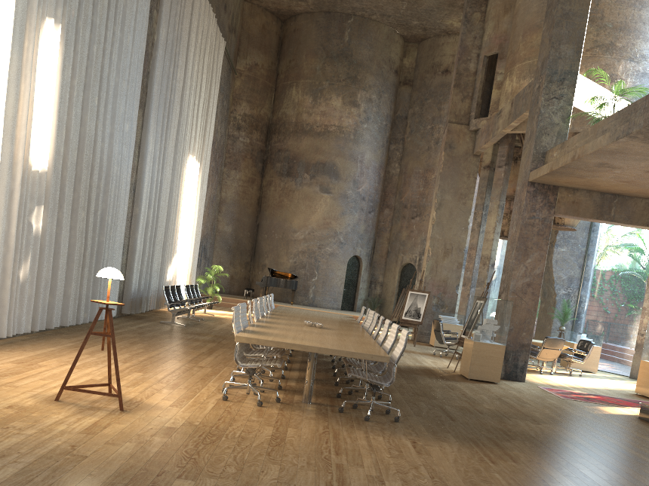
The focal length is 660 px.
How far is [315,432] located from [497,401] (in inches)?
182

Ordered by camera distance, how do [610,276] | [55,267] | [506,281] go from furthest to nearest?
1. [610,276]
2. [506,281]
3. [55,267]

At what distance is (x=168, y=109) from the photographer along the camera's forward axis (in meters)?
16.5

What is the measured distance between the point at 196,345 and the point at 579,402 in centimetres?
664

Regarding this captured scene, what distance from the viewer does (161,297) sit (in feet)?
57.7

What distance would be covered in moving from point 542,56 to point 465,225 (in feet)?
23.3

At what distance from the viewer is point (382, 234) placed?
2841 centimetres

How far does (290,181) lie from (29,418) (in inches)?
866

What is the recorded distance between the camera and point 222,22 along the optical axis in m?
23.0

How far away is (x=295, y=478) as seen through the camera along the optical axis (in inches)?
181

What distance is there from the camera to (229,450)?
16.7 ft

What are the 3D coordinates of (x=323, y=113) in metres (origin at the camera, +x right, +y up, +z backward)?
(-0.05, 4.93, -26.69)

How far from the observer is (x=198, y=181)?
21103mm

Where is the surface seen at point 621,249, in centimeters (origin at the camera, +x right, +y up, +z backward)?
(1521, -33, -3441)

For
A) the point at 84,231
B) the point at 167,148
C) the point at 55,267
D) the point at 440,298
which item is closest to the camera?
the point at 55,267

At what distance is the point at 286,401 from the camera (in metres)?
7.48

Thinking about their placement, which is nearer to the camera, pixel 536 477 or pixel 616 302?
pixel 536 477

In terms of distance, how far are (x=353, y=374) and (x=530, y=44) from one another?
12661 mm

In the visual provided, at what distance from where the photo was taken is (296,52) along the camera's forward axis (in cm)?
2746

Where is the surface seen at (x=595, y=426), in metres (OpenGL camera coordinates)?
(3.65, -2.46, -8.68)

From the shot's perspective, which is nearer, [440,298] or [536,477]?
[536,477]

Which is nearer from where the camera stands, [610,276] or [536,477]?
[536,477]

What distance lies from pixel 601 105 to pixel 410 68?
17.0m
